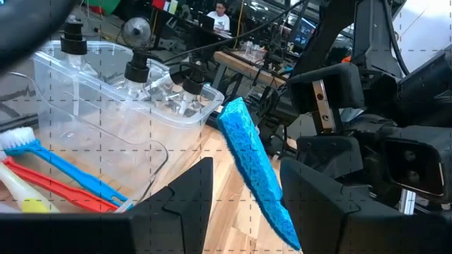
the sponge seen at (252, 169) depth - 129 millimetres
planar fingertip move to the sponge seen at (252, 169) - Right by 4 millimetres; down by 10 millimetres
